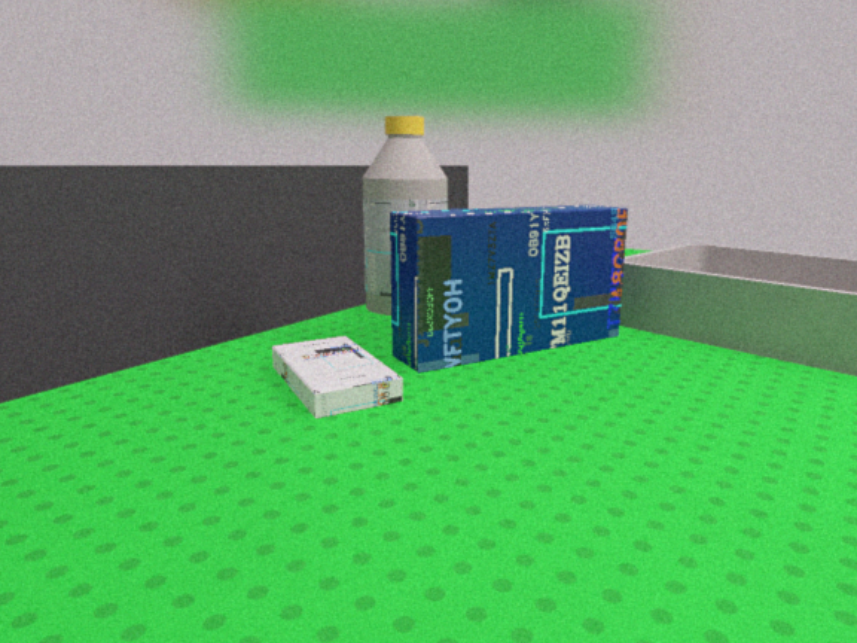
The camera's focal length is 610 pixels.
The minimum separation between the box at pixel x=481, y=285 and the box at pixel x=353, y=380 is 24 mm.
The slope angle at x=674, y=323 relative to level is 90°.
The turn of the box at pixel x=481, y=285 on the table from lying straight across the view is 28°.
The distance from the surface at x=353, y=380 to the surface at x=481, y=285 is 99 mm.
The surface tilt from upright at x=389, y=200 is 1°.
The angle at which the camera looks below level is 15°.
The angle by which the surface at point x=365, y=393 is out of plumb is 1°.
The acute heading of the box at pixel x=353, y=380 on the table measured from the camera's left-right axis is 63°.
